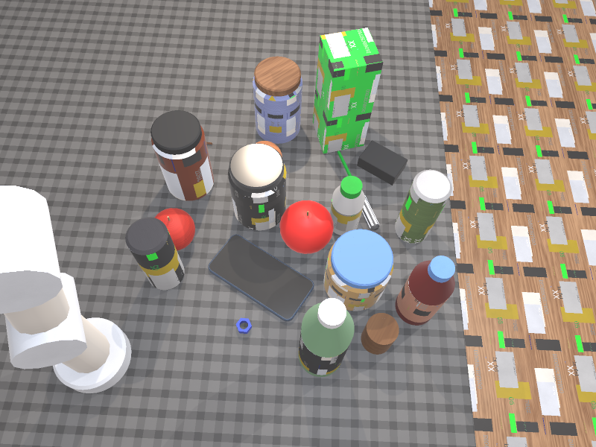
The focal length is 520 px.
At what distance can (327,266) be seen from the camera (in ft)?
2.30

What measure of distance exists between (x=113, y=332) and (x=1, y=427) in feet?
0.59

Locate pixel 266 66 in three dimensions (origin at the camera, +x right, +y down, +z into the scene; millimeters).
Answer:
(-48, -239, 784)

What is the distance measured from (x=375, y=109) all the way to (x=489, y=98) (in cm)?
111.3

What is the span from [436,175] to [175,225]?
373mm

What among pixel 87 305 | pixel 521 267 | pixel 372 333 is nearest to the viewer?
pixel 372 333

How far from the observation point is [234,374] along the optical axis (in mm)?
701

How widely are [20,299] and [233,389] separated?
34.9 centimetres

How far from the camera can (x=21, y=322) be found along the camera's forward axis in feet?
1.58

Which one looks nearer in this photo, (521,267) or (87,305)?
(87,305)

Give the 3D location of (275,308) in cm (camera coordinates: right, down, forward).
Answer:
(-3.2, 12.2, 73.7)

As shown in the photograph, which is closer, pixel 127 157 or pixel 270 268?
pixel 270 268

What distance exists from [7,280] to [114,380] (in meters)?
0.34

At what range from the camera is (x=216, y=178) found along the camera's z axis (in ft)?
2.77

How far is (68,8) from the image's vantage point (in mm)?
1018

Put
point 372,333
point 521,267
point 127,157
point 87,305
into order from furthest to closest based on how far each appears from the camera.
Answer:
point 521,267 → point 127,157 → point 87,305 → point 372,333

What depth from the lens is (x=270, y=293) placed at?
74.7 centimetres

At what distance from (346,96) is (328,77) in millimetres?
41

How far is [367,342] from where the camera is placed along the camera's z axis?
0.70m

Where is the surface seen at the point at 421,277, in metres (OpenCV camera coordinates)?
(0.154, 0.068, 0.645)

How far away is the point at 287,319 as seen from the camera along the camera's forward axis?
73.1 centimetres

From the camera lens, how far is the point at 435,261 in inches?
24.56
